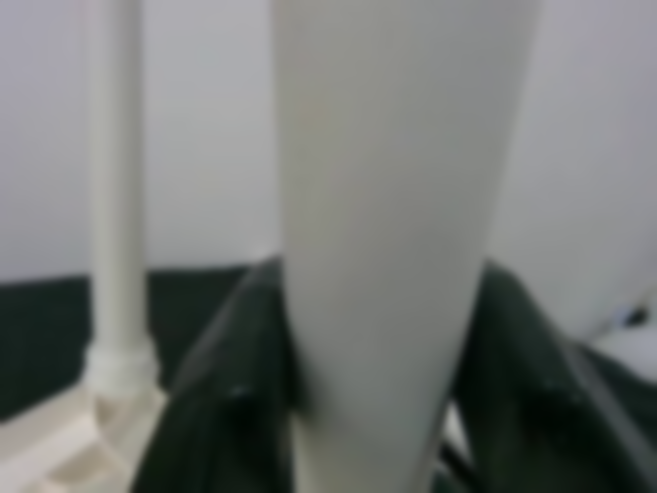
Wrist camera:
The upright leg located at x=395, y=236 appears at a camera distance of 57 millimetres.
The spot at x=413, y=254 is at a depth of 58 millimetres.
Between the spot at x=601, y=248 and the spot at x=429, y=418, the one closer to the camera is the spot at x=429, y=418.
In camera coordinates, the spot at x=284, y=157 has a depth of 61 millimetres.
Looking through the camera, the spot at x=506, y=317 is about 63 millimetres away.
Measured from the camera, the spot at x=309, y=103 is 56 millimetres away.
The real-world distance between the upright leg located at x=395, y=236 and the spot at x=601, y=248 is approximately 982 millimetres.
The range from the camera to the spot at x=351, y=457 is 74 millimetres.
